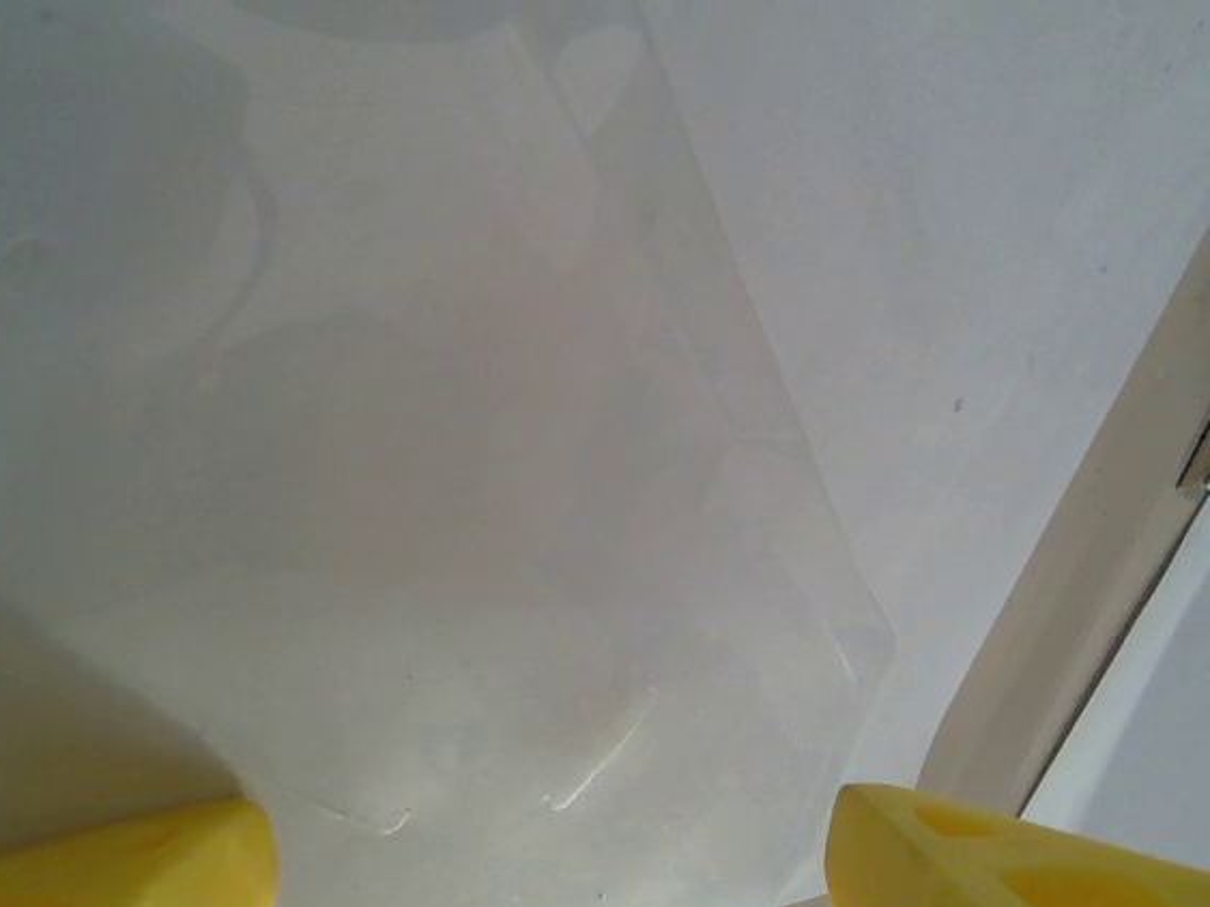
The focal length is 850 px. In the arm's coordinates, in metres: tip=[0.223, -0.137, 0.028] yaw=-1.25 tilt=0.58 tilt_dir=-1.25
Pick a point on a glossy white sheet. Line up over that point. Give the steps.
Glossy white sheet: pixel (480, 495)
Where the gripper would land: (478, 762)
Gap right in the image ≈ 0.002 m
Gap up in the image ≈ 0.036 m
Image right, in the arm's axes = (cos(yaw), sin(yaw)) = (cos(-1.25), sin(-1.25)) = (0.315, -0.949)
Image up, in the arm's axes = (-sin(yaw), cos(yaw)) = (0.949, 0.315)
Move = gap right * image right + gap up * image up = 0.002 * (0.315, -0.949) + 0.036 * (0.949, 0.315) = (0.035, 0.009) m
Target = tip + move = (0.223, -0.137) + (0.035, 0.009) = (0.258, -0.128) m
Distance to move = sqrt(0.035^2 + 0.009^2) = 0.036 m
Lined up already (within 0.02 m)? 0.036 >= 0.02, so no
